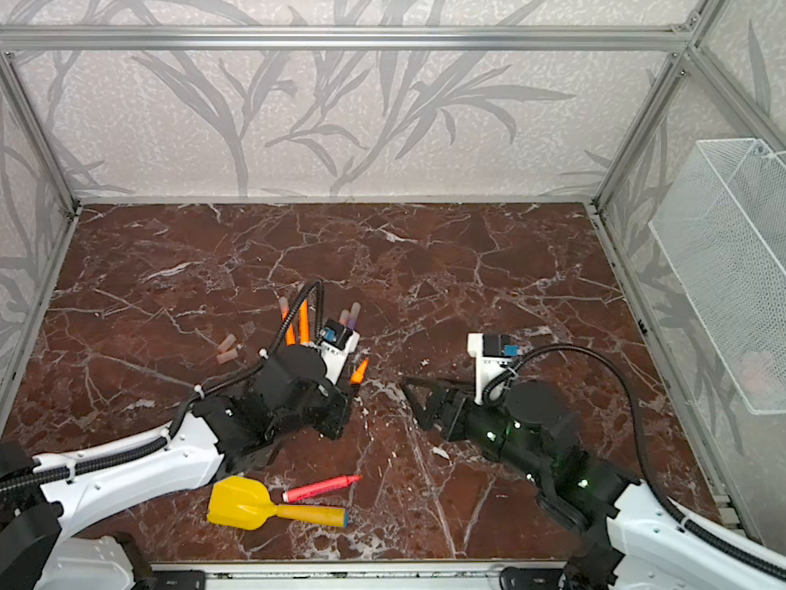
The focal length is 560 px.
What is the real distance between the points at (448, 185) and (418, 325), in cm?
37.3
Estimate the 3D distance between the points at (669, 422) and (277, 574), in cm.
67.3
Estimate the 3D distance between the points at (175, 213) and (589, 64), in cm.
87.1
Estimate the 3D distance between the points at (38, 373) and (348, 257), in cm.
61.0
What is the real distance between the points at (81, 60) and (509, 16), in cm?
76.2
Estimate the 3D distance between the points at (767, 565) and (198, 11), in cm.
100.8
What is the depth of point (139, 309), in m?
1.061
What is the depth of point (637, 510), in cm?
56.1
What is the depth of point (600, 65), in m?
1.042
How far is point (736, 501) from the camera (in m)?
0.883
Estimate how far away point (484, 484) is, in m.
0.857
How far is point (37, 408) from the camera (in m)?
0.936
